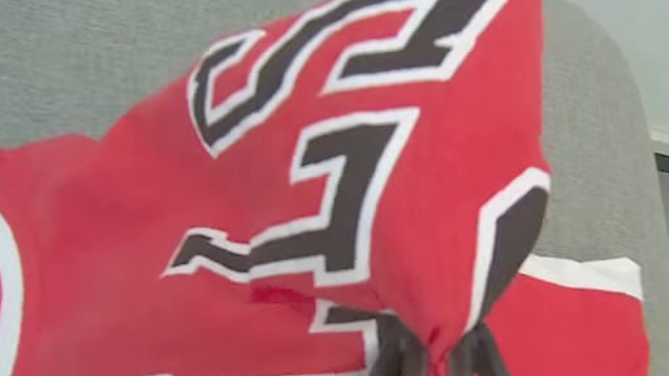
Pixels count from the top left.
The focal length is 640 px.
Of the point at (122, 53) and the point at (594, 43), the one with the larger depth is the point at (594, 43).
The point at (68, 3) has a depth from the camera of 31.5 cm.
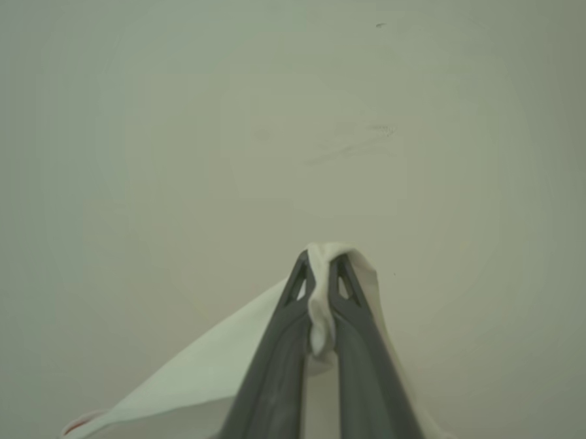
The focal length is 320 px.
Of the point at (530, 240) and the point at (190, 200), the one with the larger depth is the point at (190, 200).
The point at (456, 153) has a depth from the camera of 33.8 cm.
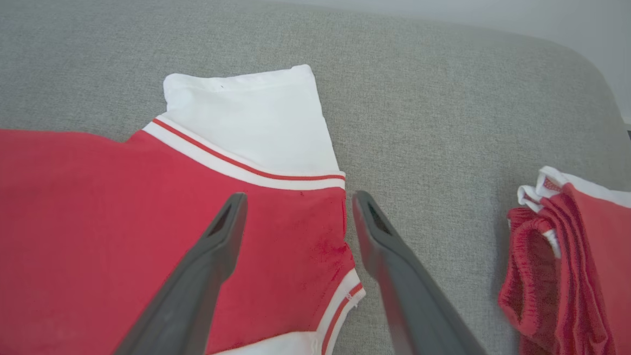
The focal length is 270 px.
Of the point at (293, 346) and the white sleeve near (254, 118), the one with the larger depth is the white sleeve near (254, 118).
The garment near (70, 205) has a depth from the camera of 18.9 cm.
